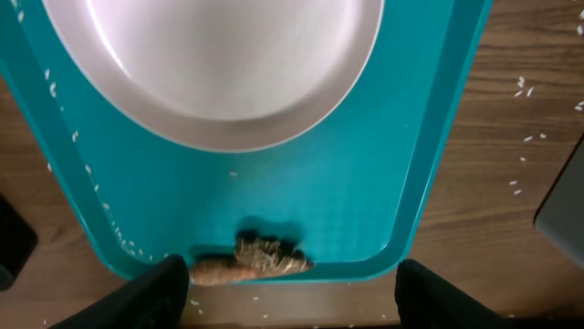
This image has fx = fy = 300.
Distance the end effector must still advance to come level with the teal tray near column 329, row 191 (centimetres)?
15.7
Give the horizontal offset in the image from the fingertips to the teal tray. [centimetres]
3.4 to the right
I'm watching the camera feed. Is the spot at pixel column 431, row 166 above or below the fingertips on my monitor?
above
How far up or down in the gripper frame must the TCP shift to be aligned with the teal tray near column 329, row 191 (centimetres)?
6.5 down
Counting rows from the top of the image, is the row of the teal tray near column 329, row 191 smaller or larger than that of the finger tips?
smaller
